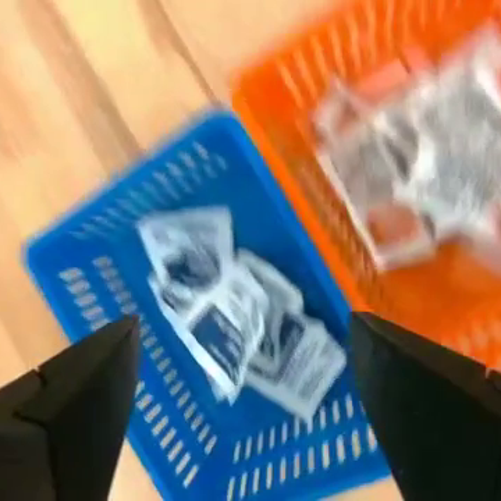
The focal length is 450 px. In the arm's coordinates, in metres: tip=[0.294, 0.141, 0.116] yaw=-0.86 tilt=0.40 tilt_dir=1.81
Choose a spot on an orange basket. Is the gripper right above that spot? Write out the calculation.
Orange basket: pixel (448, 153)
Going straight down, the gripper lands at: (305, 251)
Error right in the picture: about 0.055 m
Error up in the picture: about 0.045 m
Picture right, in the arm's axes = (cos(yaw), sin(yaw)) = (cos(-0.86), sin(-0.86)) = (0.652, -0.758)
Picture up, in the arm's axes = (-sin(yaw), cos(yaw)) = (0.758, 0.652)
Move = error right * picture right + error up * picture up = 0.055 * (0.652, -0.758) + 0.045 * (0.758, 0.652) = (0.070, -0.012) m
Goal = tip + move = (0.294, 0.141) + (0.070, -0.012) = (0.364, 0.129) m
Distance to move = sqrt(0.070^2 + (-0.012)^2) = 0.071 m
Lined up (within 0.02 m)? 0.071 >= 0.02, so no
